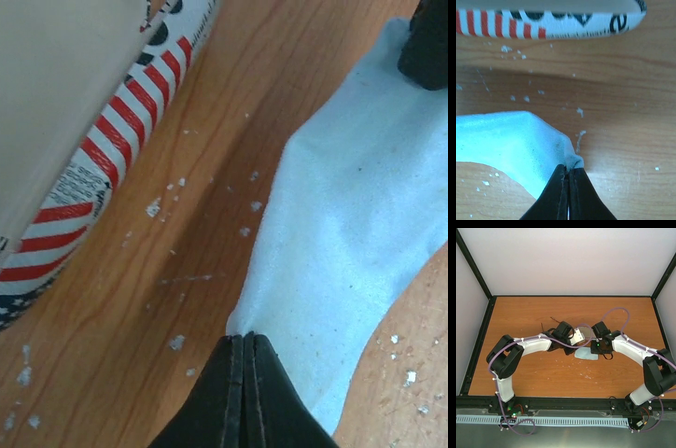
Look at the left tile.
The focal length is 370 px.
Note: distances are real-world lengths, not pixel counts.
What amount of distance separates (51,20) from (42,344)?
13.6 cm

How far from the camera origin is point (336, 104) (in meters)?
0.114

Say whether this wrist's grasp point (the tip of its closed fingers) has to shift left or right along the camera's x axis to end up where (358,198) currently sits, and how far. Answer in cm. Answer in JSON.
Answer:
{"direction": "right", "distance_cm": 3.8}

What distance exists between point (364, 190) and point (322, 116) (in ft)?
0.087

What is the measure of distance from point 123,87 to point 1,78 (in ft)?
0.233

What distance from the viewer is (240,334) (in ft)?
0.316

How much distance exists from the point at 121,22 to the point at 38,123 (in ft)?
0.199

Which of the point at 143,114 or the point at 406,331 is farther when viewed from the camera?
the point at 406,331

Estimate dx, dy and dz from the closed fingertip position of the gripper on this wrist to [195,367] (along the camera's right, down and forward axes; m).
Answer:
(-0.016, 0.020, 0.046)

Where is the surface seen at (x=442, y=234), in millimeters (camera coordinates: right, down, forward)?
(75, 4, 121)

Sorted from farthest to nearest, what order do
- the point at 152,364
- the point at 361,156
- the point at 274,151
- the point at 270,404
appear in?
the point at 274,151
the point at 152,364
the point at 361,156
the point at 270,404

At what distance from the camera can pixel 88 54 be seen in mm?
164

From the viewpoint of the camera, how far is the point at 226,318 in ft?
0.477

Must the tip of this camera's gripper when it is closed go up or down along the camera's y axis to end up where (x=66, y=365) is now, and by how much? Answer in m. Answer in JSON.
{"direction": "down", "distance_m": 0.020}

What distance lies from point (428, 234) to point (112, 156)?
0.106m

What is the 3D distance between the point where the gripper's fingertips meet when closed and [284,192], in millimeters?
47

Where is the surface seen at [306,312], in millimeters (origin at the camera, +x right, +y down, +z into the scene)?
(24, 26, 107)

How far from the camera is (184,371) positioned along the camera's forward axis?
0.461 feet

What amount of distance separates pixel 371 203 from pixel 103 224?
107 mm

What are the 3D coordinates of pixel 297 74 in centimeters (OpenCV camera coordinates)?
(3.6, -7.1, 17.3)

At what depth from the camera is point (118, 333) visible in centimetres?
14.5

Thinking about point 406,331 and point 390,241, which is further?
point 406,331

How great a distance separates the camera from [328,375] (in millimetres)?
113

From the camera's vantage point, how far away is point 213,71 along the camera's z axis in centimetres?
17.4

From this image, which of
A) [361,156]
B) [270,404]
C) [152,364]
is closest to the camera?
[270,404]

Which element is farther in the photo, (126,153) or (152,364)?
(152,364)

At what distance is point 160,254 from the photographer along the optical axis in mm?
153
